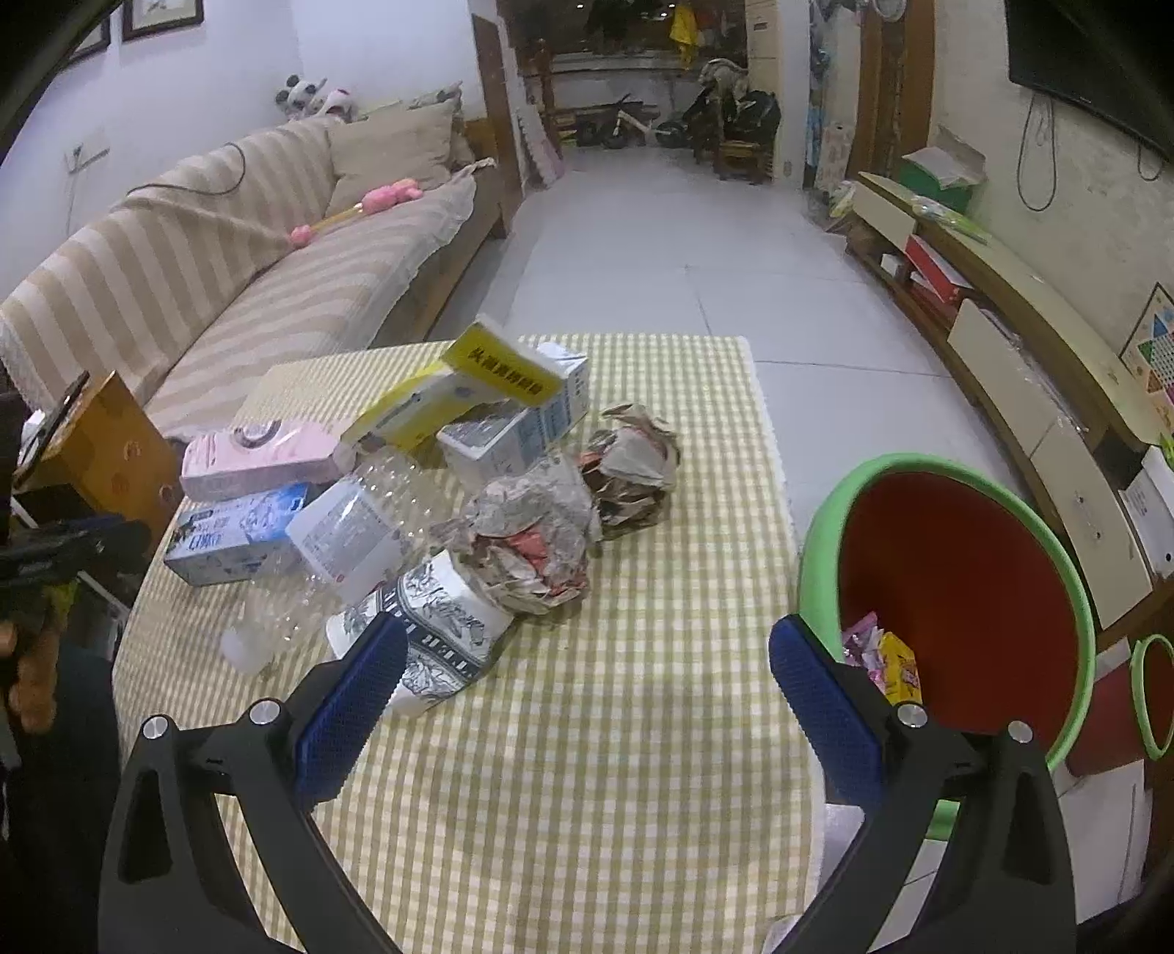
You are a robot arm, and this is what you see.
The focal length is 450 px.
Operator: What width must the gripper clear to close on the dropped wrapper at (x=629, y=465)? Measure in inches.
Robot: Approximately 2.0 in.
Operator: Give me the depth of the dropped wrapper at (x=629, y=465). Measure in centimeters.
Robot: It's roughly 22.1 cm from the lens.
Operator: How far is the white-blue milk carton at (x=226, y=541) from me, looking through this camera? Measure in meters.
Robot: Depth: 0.238 m.
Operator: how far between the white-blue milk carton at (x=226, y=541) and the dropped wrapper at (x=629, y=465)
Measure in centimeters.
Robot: Close to 27.8 cm.
